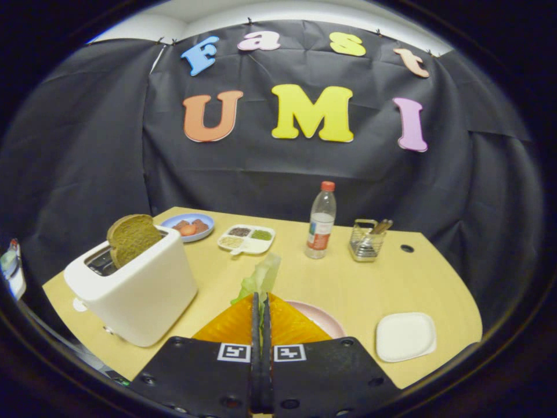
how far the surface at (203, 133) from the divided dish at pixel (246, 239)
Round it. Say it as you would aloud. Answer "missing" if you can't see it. Sixty-three centimetres
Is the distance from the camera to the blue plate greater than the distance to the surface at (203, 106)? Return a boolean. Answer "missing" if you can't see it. False
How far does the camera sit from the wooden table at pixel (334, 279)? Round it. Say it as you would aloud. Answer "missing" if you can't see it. Forty-one centimetres
